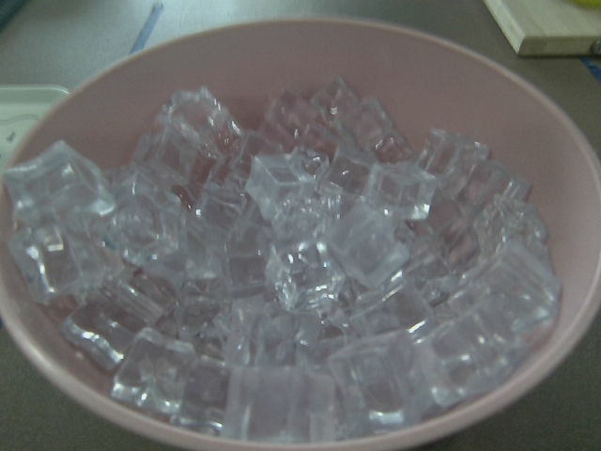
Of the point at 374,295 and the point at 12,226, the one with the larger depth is the point at 374,295.
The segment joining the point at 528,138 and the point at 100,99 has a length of 0.178 m.
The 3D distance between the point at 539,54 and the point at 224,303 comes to 0.363 m.
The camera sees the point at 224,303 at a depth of 0.171 m.
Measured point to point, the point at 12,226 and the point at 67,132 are 0.053 m apart.
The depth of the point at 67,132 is 0.175 m.
